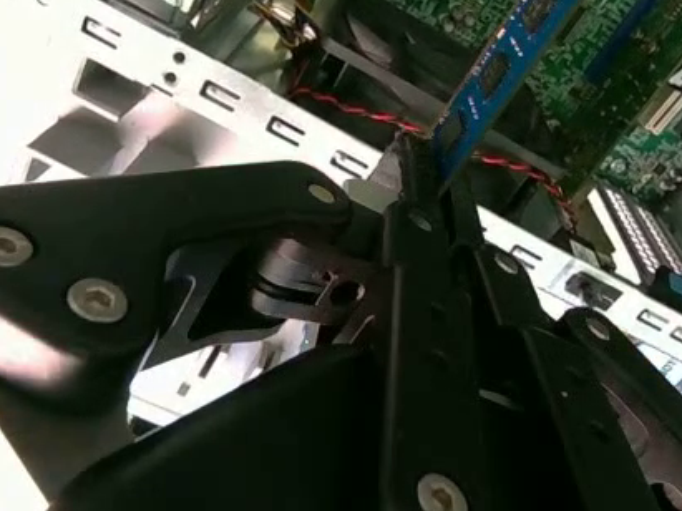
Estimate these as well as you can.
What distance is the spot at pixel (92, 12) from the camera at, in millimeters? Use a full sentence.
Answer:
The spot at pixel (92, 12) has a depth from the camera of 188 millimeters.
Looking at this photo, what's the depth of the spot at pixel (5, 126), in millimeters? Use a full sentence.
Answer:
From the lens, the spot at pixel (5, 126) is about 402 millimeters away.
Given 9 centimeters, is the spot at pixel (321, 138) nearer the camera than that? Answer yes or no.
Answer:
No.
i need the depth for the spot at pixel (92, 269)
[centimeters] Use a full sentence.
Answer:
From the lens, the spot at pixel (92, 269) is about 8.0 centimeters away.
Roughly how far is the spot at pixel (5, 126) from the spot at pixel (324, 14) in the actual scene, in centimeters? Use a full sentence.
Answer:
The real-world distance between the spot at pixel (5, 126) and the spot at pixel (324, 14) is approximately 22.7 centimeters.
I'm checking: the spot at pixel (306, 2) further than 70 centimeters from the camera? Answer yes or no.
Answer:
No.
